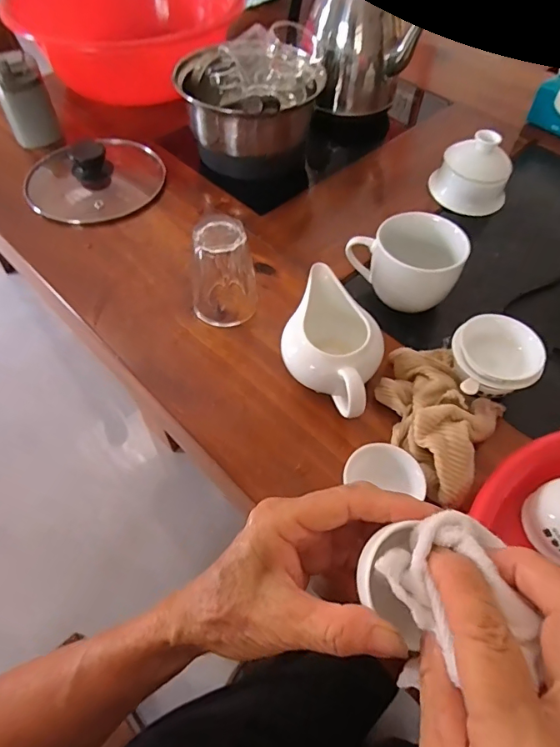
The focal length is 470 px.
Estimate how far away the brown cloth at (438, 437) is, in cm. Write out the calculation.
Opposite edges: (376, 385), (472, 487)
Physical size ≈ 10.5 cm
Apparent size = √((472 - 376)² + (487 - 385)²) = 140 px
Distance from the camera = focal length × physical size / apparent size = 470 × 10.5 / 140 = 35.2 cm
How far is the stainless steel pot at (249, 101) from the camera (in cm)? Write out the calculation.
Opposite edges: (253, 27), (253, 181)
Physical size ≈ 17.6 cm
Apparent size = 181 - 27 = 154 px
Distance from the camera = focal length × physical size / apparent size = 470 × 17.6 / 154 = 53.7 cm
